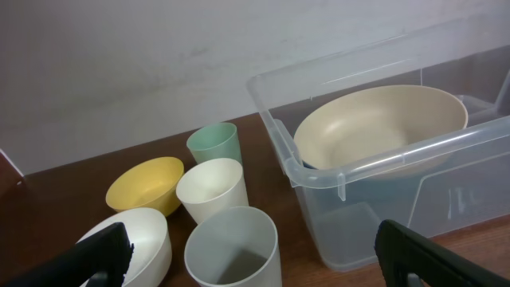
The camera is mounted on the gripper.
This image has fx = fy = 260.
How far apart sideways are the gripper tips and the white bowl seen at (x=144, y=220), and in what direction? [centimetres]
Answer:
Left: 14.1 centimetres.
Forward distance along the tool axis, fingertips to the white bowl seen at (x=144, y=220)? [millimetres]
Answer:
180 millimetres.
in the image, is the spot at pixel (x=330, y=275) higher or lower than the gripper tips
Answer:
Lower.
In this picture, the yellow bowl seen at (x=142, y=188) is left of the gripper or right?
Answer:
Left.
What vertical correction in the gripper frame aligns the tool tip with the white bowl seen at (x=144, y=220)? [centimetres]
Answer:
Down: 15.8 centimetres.
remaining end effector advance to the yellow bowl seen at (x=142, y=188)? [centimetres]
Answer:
28.2 centimetres.
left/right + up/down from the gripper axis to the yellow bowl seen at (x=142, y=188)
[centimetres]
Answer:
Left: 19.0 centimetres / down: 18.3 centimetres.
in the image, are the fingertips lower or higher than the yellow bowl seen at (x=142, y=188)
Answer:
Lower.
